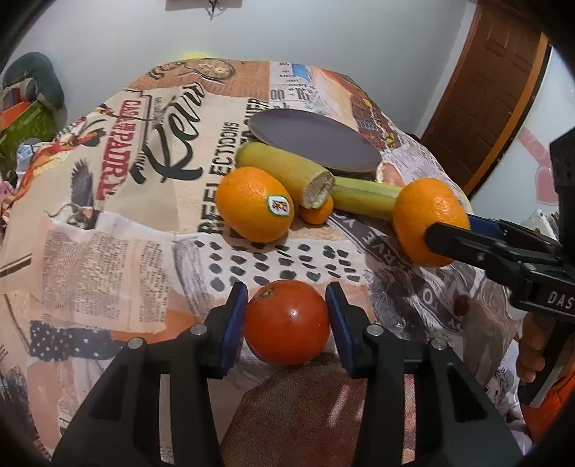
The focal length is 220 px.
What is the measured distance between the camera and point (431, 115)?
1.609 m

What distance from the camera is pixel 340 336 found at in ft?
0.270

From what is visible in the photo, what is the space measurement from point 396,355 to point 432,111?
2.386 m

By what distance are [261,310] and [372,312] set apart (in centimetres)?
9.0

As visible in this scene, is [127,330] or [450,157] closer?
[127,330]

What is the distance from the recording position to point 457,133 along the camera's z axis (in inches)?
56.14

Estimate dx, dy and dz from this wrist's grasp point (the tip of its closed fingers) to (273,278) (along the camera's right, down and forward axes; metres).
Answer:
(-0.010, -0.001, 0.026)

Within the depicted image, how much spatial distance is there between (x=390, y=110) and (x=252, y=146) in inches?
75.78

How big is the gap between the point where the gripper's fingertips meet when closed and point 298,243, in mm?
59

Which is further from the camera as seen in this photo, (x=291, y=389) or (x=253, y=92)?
(x=253, y=92)

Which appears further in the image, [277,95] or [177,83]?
[277,95]

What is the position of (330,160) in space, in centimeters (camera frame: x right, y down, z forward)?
(5.4, -9.3, 27.4)

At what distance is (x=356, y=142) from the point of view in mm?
318

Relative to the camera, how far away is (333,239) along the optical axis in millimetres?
192

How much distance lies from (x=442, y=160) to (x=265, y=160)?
220.6 cm

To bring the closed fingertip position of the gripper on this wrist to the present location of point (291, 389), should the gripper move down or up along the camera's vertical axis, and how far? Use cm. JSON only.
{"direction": "down", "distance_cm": 5.6}

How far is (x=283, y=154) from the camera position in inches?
7.37

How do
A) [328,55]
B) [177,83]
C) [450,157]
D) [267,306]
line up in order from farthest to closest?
1. [450,157]
2. [328,55]
3. [177,83]
4. [267,306]

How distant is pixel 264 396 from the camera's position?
0.320ft

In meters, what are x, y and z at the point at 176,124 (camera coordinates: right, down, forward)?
(-0.154, -0.148, 0.253)

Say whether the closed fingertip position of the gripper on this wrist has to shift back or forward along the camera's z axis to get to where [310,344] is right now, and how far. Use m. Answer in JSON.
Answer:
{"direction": "back", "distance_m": 0.035}

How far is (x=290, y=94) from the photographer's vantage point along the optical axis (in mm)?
408

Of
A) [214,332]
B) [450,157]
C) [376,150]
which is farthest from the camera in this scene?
[450,157]

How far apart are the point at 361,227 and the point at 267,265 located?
10.3cm

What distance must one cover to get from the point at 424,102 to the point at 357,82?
0.867 meters

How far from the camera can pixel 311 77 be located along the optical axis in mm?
470

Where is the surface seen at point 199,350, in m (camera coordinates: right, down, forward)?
(-0.032, 0.042, 0.066)
